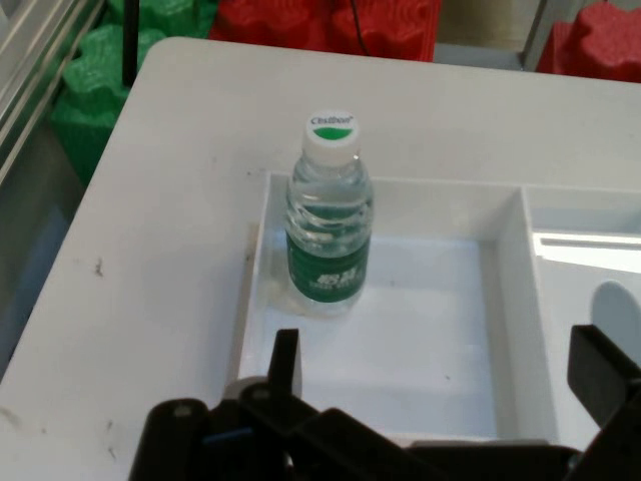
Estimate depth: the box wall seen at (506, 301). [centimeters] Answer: 47.8 cm.
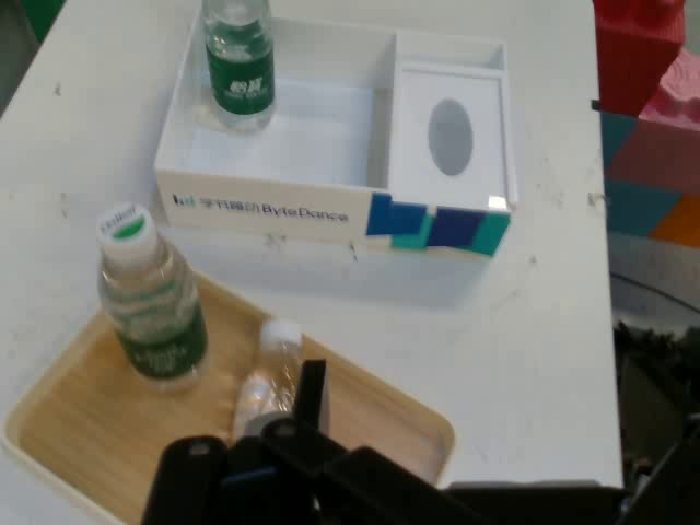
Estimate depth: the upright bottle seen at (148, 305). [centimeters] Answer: 41.2 cm.
